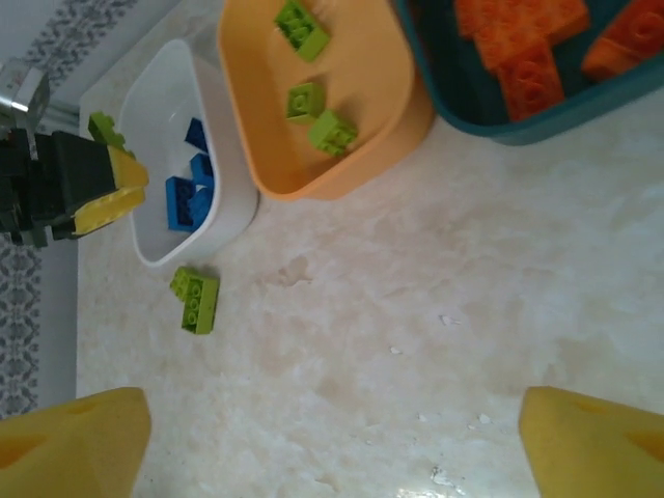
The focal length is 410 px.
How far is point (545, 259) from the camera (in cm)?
27.0
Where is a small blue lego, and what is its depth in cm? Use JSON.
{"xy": [181, 189], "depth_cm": 49.5}
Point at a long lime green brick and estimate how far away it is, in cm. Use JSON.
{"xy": [301, 28], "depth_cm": 39.2}
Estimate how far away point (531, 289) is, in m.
0.274
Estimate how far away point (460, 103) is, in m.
0.289
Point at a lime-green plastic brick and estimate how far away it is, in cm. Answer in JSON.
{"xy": [333, 134], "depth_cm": 35.0}
